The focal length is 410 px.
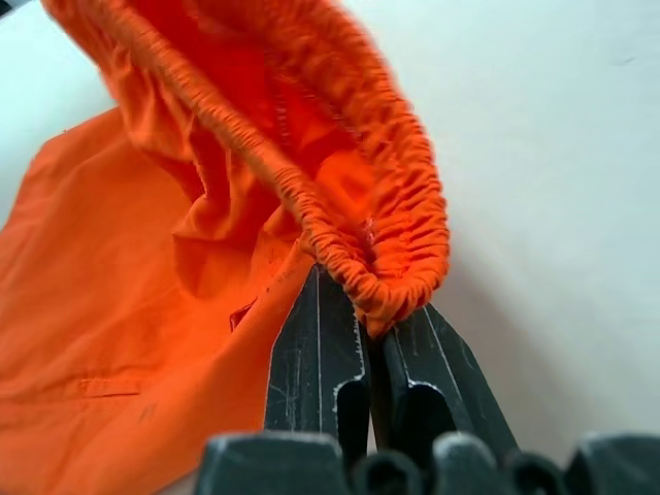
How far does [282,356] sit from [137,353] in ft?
0.46

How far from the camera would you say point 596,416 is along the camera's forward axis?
13.1cm

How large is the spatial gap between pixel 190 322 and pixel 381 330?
5.15 inches

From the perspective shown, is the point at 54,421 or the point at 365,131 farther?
the point at 54,421

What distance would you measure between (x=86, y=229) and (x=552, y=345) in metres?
0.22

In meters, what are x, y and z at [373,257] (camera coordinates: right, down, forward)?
(0.009, 0.002, 0.075)

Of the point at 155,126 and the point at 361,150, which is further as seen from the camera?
the point at 155,126

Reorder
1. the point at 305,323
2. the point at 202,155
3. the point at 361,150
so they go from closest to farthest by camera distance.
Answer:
the point at 305,323 < the point at 361,150 < the point at 202,155

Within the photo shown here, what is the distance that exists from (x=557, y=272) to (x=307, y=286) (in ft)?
0.40

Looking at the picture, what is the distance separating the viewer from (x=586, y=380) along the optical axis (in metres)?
0.14

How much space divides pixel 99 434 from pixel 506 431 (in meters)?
0.17

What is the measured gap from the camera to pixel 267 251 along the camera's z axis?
0.492ft

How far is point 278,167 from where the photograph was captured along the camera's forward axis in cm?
7.8

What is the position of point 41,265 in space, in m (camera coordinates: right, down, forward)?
(-0.148, 0.010, 0.210)

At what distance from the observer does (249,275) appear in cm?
16.2

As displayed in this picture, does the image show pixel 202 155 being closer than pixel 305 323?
No

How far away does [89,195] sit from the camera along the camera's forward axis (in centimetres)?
22.0

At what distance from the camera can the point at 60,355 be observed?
184mm

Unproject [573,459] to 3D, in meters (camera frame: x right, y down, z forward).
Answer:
(0.031, 0.027, 0.050)

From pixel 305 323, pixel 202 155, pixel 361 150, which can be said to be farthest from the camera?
pixel 202 155

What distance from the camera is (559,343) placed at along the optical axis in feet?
0.47

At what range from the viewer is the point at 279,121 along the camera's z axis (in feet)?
0.37
